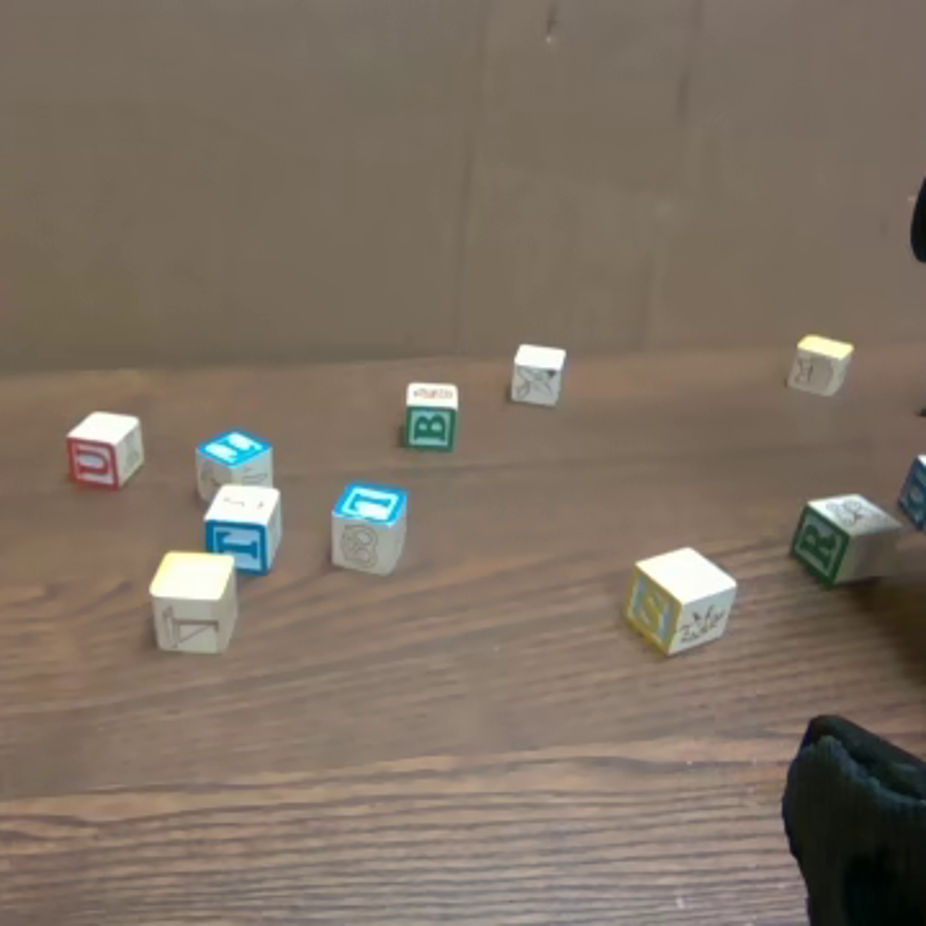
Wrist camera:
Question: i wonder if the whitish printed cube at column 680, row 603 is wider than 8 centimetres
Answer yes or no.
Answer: no

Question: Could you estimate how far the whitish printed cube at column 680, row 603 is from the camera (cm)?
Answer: The camera is 33.8 centimetres from the whitish printed cube at column 680, row 603.

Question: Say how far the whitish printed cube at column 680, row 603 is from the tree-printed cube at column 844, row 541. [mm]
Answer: The distance is about 108 millimetres.

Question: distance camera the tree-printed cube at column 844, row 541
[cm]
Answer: About 38.5 centimetres from the camera.

